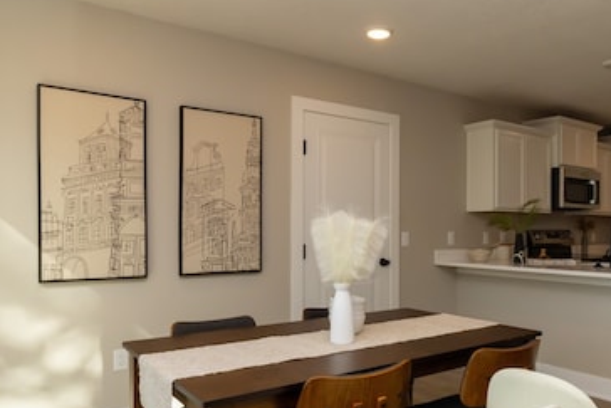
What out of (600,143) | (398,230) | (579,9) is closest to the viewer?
(579,9)

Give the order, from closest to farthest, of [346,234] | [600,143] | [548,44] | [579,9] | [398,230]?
[346,234]
[579,9]
[548,44]
[398,230]
[600,143]

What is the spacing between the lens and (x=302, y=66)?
3865mm

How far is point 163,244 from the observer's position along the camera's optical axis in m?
3.31

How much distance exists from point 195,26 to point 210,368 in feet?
7.60

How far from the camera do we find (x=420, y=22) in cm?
317

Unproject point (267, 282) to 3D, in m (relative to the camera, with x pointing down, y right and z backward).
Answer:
(0.54, -0.24, -3.64)

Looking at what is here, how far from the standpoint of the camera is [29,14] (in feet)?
9.99

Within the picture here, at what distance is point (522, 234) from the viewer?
496 centimetres

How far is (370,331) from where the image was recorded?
7.61 feet

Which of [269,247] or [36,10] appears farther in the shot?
[269,247]

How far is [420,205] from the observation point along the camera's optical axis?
14.5ft

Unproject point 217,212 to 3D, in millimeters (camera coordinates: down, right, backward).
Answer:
(62, -530, -3457)

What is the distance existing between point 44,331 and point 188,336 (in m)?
1.15

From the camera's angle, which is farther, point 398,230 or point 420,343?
point 398,230

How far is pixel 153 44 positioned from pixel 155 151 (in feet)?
2.03

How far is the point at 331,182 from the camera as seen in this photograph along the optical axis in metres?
3.96

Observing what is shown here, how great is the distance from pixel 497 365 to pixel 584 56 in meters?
2.69

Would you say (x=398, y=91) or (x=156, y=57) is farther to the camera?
(x=398, y=91)

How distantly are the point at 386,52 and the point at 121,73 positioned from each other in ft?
5.47

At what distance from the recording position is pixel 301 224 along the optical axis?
378 centimetres

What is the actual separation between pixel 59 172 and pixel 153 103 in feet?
2.13

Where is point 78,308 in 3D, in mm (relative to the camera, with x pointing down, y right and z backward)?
(578, -1219, -3078)
